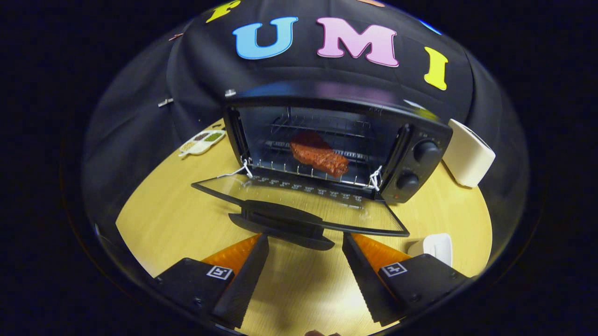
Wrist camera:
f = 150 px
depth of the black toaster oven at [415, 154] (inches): 6.2
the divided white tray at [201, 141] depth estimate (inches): 16.7
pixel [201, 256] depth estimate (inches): 6.9
